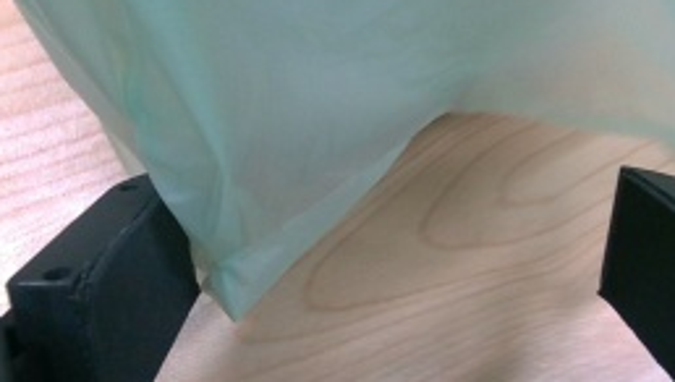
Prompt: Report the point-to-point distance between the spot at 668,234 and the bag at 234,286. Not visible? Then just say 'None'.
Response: ~2.8 in

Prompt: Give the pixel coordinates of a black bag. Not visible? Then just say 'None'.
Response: None

